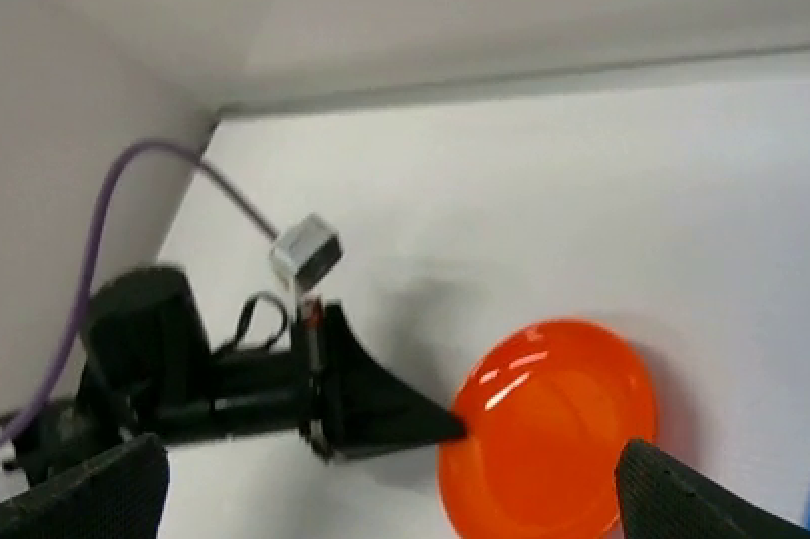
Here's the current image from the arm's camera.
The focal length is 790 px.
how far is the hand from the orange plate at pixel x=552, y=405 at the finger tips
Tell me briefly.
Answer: About 34.5cm straight-line.
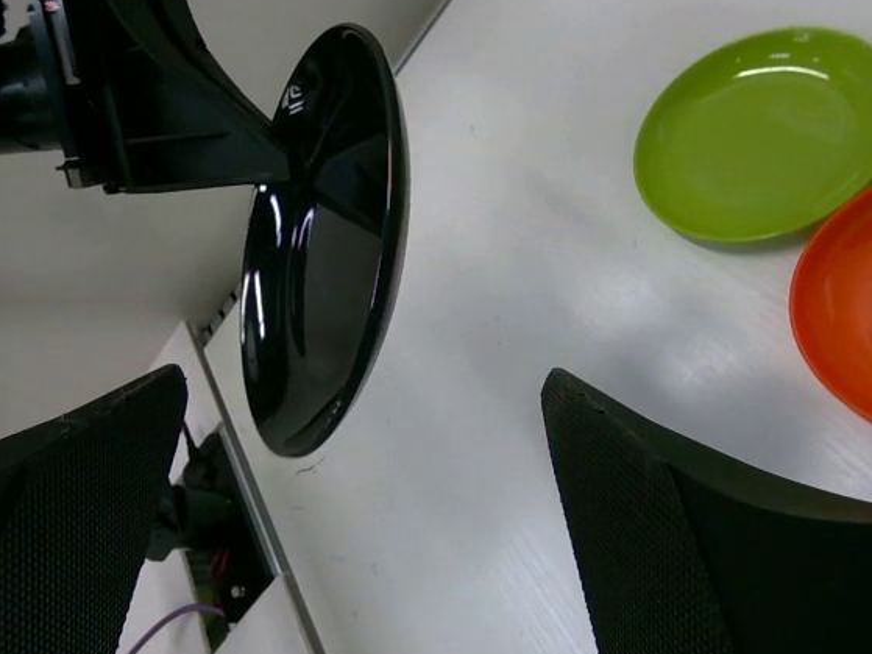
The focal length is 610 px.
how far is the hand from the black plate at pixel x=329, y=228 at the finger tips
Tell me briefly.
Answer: About 9.5cm straight-line.
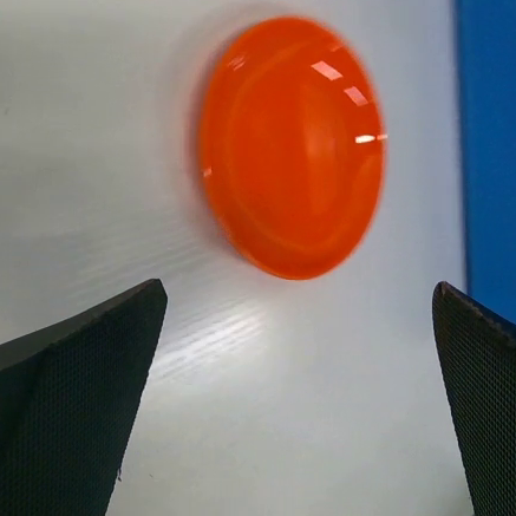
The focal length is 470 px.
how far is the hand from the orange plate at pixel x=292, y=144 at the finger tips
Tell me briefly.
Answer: About 14.9cm straight-line.
